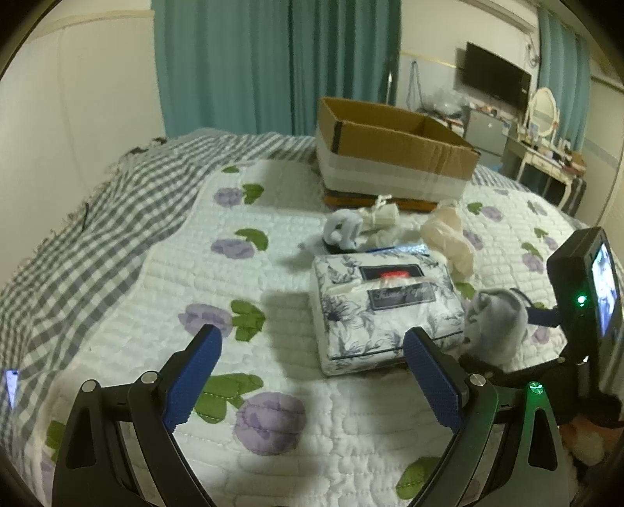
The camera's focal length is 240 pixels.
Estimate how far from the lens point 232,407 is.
13.0 cm.
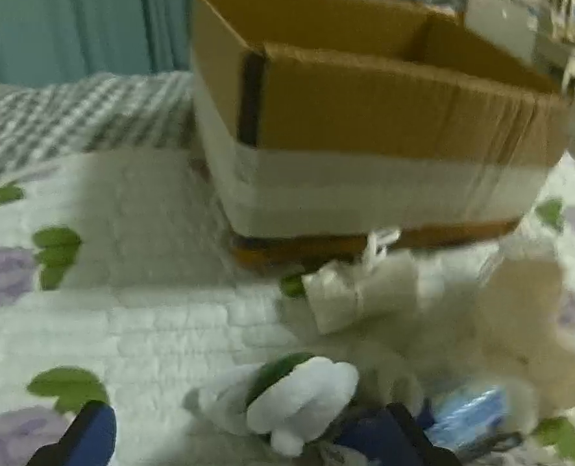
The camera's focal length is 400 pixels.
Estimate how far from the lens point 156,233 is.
21.9 cm.
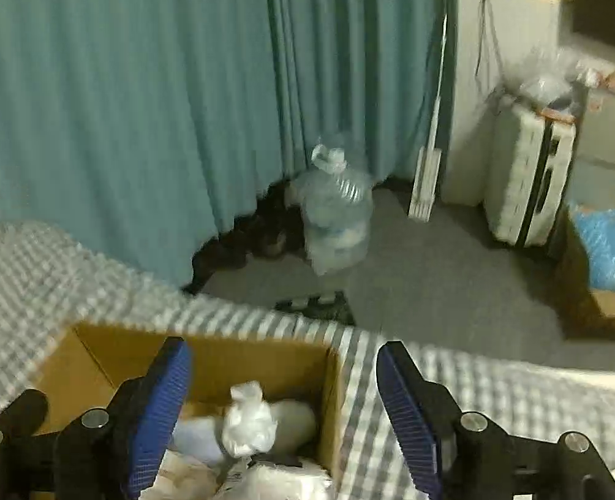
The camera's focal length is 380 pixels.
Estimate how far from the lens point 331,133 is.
191.3 cm.
